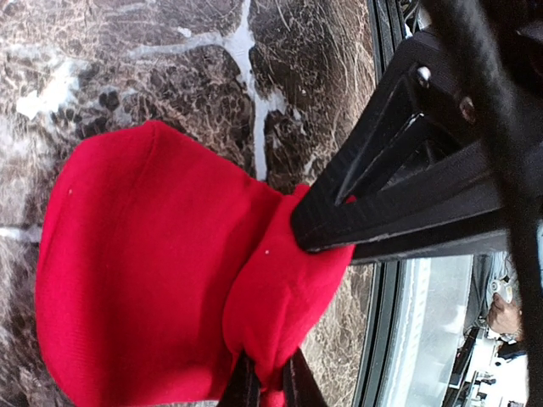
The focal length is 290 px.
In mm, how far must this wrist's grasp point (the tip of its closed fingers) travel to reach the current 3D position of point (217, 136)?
76

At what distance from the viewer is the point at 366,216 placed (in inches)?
2.91

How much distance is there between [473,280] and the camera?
0.715 metres

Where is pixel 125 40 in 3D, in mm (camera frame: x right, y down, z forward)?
(-41, -48, 69)

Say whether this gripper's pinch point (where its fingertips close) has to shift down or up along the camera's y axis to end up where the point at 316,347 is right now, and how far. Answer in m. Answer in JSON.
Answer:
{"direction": "down", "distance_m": 0.018}

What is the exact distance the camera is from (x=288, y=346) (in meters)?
0.074

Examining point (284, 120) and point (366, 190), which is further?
point (284, 120)

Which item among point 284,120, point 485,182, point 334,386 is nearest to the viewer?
point 485,182

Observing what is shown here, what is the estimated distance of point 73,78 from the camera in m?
0.060

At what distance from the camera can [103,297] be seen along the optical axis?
62 millimetres

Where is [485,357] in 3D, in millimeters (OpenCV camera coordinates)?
(668, 461, 619)

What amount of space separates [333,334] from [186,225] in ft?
0.345

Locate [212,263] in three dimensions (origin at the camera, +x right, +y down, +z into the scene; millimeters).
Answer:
(-15, 17, 84)

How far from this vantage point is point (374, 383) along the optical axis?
18.2cm

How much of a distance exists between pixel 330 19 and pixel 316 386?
0.173m

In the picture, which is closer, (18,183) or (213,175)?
(18,183)

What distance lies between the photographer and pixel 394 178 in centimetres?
9.9

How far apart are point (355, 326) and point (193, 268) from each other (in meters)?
0.118

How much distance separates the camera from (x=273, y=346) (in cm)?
7.2

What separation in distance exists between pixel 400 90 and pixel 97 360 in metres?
0.117

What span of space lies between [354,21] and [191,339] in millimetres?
200

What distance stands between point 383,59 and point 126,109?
19.6 cm

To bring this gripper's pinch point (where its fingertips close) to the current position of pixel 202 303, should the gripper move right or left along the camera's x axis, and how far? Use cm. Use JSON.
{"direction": "left", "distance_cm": 2.0}

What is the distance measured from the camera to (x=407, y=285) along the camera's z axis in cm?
20.6

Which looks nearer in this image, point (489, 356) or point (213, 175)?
point (213, 175)

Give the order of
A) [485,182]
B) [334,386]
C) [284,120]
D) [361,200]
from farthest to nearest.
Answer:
[334,386] > [284,120] > [361,200] > [485,182]

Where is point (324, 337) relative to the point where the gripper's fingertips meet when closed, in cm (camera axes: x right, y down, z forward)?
(2.8, 1.5, 4.4)
